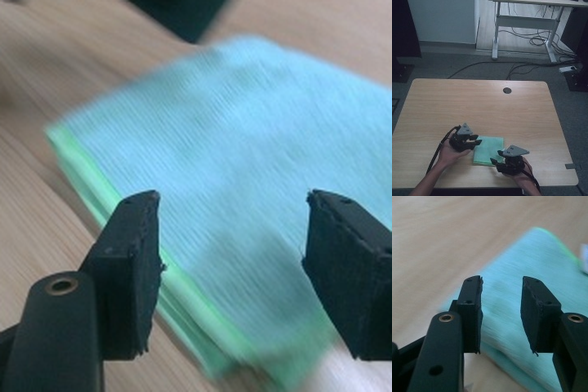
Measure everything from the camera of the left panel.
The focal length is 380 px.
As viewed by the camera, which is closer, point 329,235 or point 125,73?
point 329,235

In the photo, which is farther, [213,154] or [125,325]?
[213,154]

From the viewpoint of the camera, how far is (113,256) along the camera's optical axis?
0.068 metres

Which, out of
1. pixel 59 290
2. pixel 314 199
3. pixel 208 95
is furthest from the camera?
pixel 208 95

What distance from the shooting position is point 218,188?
0.143 m

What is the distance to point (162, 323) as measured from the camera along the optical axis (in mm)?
123

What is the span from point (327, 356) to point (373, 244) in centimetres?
6.3

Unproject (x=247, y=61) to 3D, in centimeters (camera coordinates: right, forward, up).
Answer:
(2.4, 17.5, 6.3)

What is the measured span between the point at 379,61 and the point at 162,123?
0.127m

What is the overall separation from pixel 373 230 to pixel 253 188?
62 millimetres

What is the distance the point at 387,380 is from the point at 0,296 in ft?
0.445

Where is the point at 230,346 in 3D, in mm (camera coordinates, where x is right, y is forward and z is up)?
(10, 112, -45)

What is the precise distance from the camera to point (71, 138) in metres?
0.164

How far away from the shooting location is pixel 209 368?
11.7 cm

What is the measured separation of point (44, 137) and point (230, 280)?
13.3cm

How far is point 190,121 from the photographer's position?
0.163 m

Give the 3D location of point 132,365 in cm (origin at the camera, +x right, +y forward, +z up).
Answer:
(-2.1, 12.2, -5.5)

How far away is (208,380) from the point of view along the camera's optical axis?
0.383ft

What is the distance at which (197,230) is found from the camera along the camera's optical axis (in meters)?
0.123

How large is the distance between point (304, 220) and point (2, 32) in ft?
0.826

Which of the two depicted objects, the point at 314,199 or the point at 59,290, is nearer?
the point at 59,290

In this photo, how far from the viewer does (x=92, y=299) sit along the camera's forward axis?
0.063 meters

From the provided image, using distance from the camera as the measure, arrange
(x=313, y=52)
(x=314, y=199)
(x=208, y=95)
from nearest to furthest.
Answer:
(x=314, y=199) < (x=208, y=95) < (x=313, y=52)
